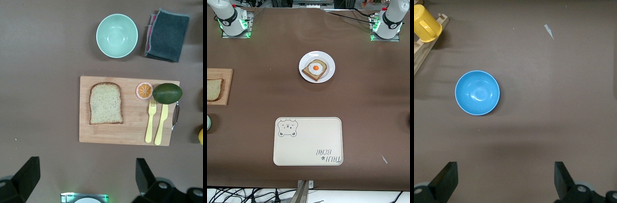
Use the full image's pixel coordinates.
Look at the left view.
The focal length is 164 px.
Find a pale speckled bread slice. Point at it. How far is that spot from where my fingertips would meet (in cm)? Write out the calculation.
Where the fingertips would meet: pixel (89, 161), depth ≈ 16.4 cm
Pale speckled bread slice: pixel (105, 103), depth ≈ 55.9 cm
Ahead = object depth − fingertip depth = 55.9 − 16.4 = 39.5 cm
Right of the fingertips ≈ 3.1 cm
Down from the fingertips ≈ -5.4 cm
Total distance = √(ahead² + right² + down²) = √(39.5² + 3.1² + (-5.4)²) = 40.0 cm
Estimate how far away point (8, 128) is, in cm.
60.1
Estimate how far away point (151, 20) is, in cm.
49.9
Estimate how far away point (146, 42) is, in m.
0.505
